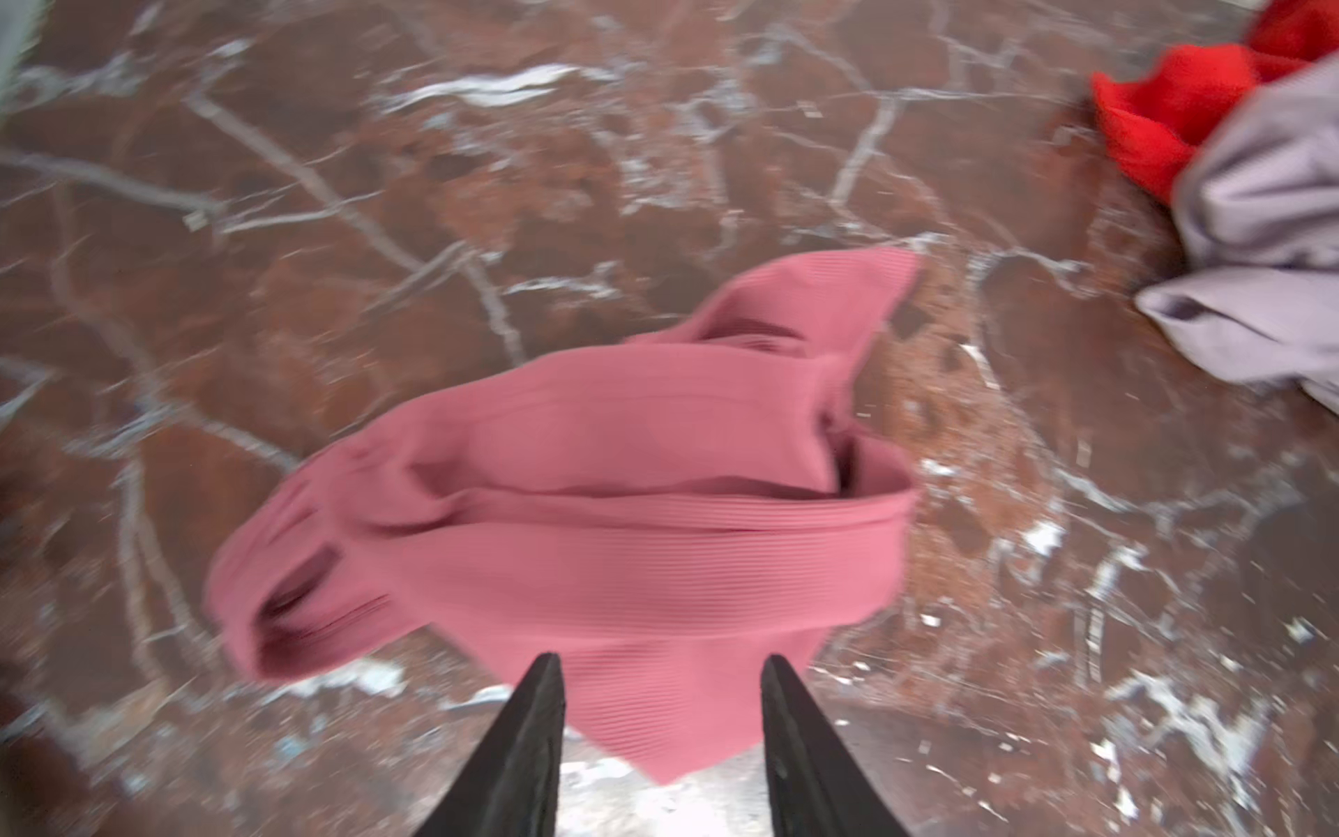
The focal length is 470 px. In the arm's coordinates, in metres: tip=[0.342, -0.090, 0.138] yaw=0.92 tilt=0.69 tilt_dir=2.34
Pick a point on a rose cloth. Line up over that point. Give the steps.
Rose cloth: pixel (616, 508)
Going straight down, the gripper lands at: (640, 630)
Gap right in the picture ≈ -0.009 m
Gap up in the picture ≈ 0.035 m
Picture right, in the arm's axes = (cos(yaw), sin(yaw)) = (cos(0.92), sin(0.92)) = (0.606, 0.796)
Picture up, in the arm's axes = (-sin(yaw), cos(yaw)) = (-0.796, 0.606)
Move = gap right × picture right + gap up × picture up = -0.009 × (0.606, 0.796) + 0.035 × (-0.796, 0.606) = (-0.033, 0.014) m
New position = tip + move = (0.342, -0.090) + (-0.033, 0.014) = (0.309, -0.076) m
Length of the move = √((-0.033)² + 0.014²) = 0.036 m
Lined up already (within 0.02 m)? 0.036 ≥ 0.02, so no
